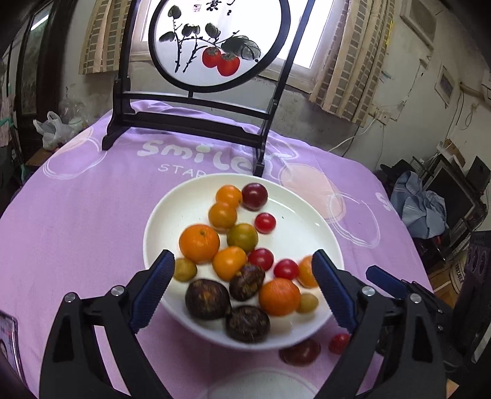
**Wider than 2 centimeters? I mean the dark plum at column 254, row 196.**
yes

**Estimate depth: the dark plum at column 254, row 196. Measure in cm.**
28.0 centimeters

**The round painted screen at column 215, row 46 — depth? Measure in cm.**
25.5 centimeters

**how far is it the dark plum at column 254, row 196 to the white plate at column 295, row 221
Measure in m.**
0.082 meters

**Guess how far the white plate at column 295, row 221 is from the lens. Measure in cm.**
30.0 centimeters

